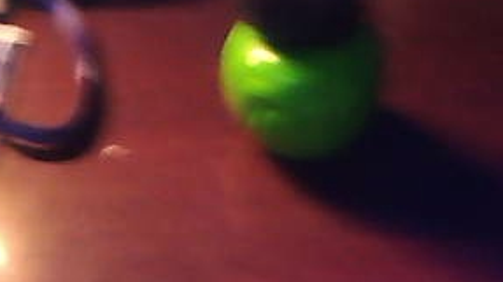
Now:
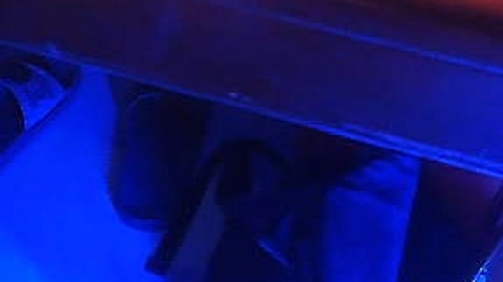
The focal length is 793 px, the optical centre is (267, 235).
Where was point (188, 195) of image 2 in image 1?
out of view
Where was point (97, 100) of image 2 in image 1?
out of view
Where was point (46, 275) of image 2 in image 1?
out of view
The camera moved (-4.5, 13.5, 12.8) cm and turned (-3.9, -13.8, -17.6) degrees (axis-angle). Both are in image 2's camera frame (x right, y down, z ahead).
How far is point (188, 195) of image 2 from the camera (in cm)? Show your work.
Same point in image 1: out of view, so can't triangulate
Depth: about 107.2 cm
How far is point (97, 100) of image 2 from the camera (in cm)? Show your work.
Same point in image 1: out of view, so can't triangulate
Depth: about 117.0 cm
